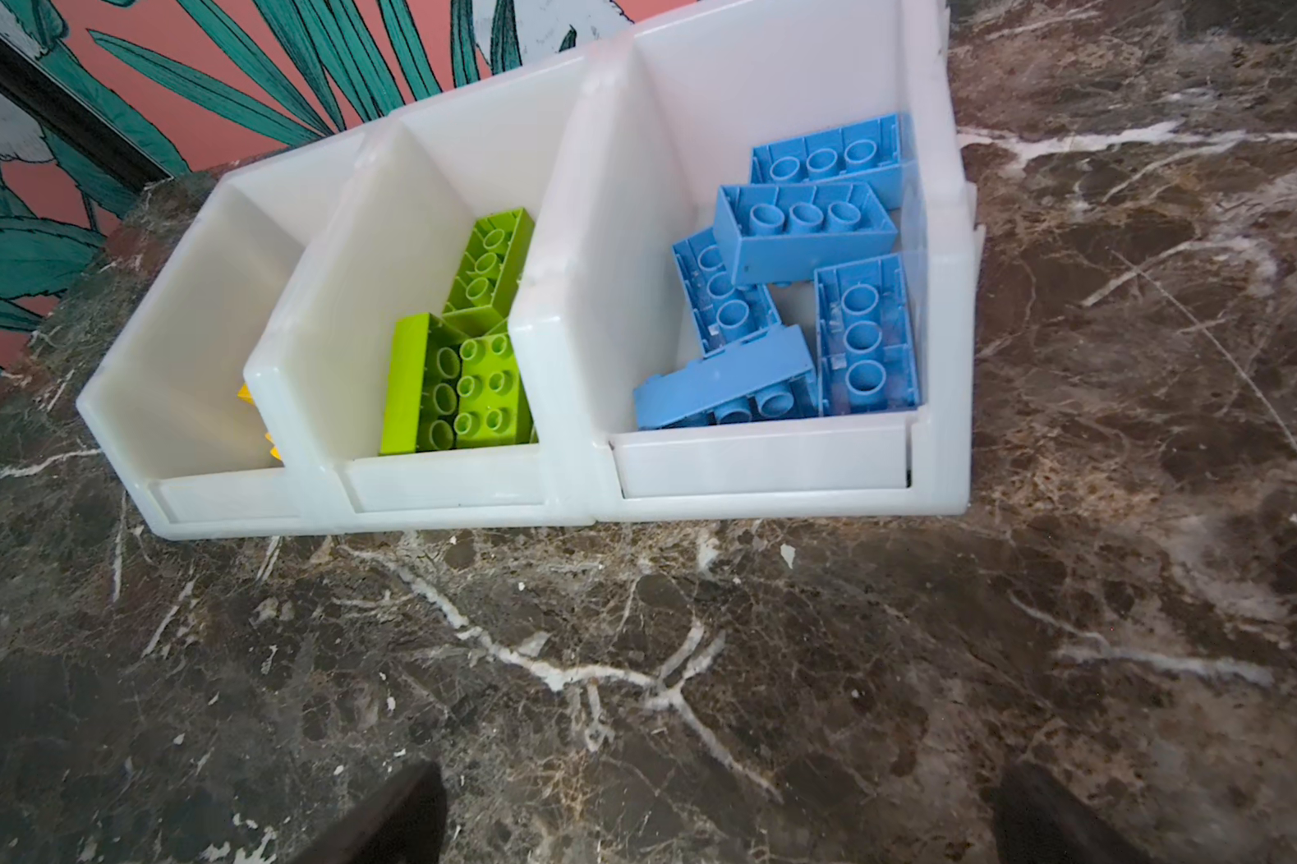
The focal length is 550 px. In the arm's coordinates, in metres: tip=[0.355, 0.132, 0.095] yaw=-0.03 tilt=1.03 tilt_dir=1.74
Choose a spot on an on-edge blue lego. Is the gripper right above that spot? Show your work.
On-edge blue lego: at (866, 331)
Going straight down, the gripper lands at: (799, 805)
Error right in the image ≈ 0.042 m
Error up in the image ≈ 0.134 m
Image right, in the arm's axes = (cos(yaw), sin(yaw)) = (cos(-0.03), sin(-0.03)) = (1.000, -0.030)
Image up, in the arm's axes = (-sin(yaw), cos(yaw)) = (0.030, 1.000)
Move = error right · image right + error up · image up = 0.042 · (1.000, -0.030) + 0.134 · (0.030, 1.000) = (0.046, 0.133) m
Goal = tip + move = (0.355, 0.132) + (0.046, 0.133) = (0.401, 0.265) m
Length of the move = √(0.046² + 0.133²) = 0.141 m
Lined up (within 0.02 m)? 0.141 ≥ 0.02, so no
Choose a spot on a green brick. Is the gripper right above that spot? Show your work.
Green brick: at (483, 290)
Going straight down, the gripper lands at: (799, 805)
Error right in the image ≈ -0.137 m
Error up in the image ≈ 0.215 m
Image right, in the arm's axes = (cos(yaw), sin(yaw)) = (cos(-0.03), sin(-0.03)) = (1.000, -0.030)
Image up, in the arm's axes = (-sin(yaw), cos(yaw)) = (0.030, 1.000)
Move = error right · image right + error up · image up = -0.137 · (1.000, -0.030) + 0.215 · (0.030, 1.000) = (-0.131, 0.219) m
Goal = tip + move = (0.355, 0.132) + (-0.131, 0.219) = (0.224, 0.351) m
Length of the move = √((-0.131)² + 0.219²) = 0.255 m
Lined up (within 0.02 m)? 0.255 ≥ 0.02, so no
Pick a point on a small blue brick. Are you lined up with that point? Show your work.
Small blue brick: at (729, 310)
Going straight down, the gripper lands at: (799, 805)
Error right in the image ≈ -0.007 m
Error up in the image ≈ 0.157 m
Image right, in the arm's axes = (cos(yaw), sin(yaw)) = (cos(-0.03), sin(-0.03)) = (1.000, -0.030)
Image up, in the arm's axes = (-sin(yaw), cos(yaw)) = (0.030, 1.000)
Move = error right · image right + error up · image up = -0.007 · (1.000, -0.030) + 0.157 · (0.030, 1.000) = (-0.002, 0.157) m
Goal = tip + move = (0.355, 0.132) + (-0.002, 0.157) = (0.353, 0.289) m
Length of the move = √((-0.002)² + 0.157²) = 0.157 m
Lined up (within 0.02 m)? 0.157 ≥ 0.02, so no
